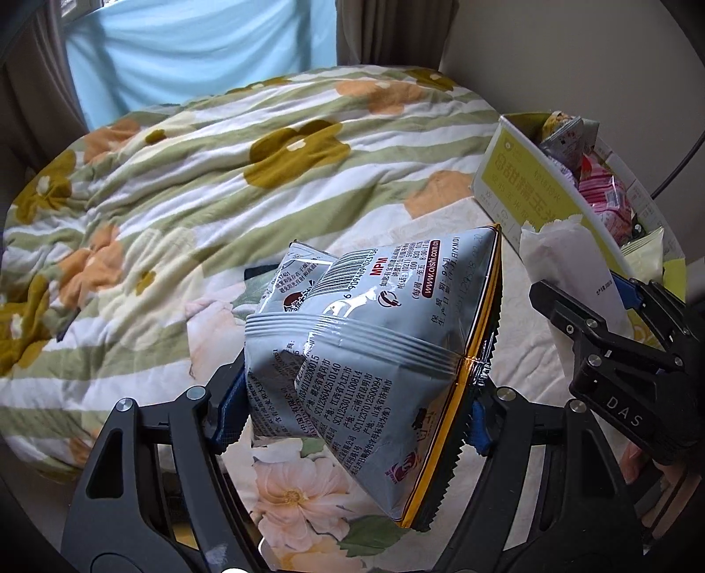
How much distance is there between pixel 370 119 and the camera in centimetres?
69.7

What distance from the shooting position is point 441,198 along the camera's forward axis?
1.897 ft

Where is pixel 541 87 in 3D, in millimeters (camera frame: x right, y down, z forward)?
(742, -718, 681)

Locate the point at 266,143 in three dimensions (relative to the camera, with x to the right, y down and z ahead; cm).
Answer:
(-21.9, -32.5, 61.8)

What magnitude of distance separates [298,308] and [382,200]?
0.491m

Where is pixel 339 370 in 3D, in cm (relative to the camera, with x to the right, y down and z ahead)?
(-0.3, 2.5, 6.6)

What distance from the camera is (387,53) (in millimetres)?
1025

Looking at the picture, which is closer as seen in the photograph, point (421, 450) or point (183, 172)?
point (421, 450)

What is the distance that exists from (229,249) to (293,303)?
1.455 ft

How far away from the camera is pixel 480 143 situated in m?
0.702

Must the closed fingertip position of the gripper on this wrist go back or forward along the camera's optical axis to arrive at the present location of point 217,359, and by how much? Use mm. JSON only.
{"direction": "forward", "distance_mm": 84}

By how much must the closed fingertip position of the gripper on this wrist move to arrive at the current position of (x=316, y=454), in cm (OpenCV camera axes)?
(-2.9, 11.5, 5.1)

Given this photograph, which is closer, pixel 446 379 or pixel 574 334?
pixel 446 379

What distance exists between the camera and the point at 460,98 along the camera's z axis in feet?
2.730

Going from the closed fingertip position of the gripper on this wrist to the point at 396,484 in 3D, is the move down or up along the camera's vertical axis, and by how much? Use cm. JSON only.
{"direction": "down", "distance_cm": 3.1}

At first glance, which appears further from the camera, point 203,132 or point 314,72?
point 314,72

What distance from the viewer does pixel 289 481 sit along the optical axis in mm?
167

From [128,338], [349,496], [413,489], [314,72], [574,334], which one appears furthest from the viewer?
[314,72]

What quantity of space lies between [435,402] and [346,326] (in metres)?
0.034

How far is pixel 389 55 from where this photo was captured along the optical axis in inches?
41.83

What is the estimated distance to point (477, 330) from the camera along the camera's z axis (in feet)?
0.262

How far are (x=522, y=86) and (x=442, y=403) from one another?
1256mm

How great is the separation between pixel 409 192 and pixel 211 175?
481 millimetres

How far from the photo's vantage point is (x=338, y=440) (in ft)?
0.221

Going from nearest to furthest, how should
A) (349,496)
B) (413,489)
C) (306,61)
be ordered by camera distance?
1. (413,489)
2. (349,496)
3. (306,61)

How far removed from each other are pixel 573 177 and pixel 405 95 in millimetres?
720

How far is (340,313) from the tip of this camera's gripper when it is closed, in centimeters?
5.9
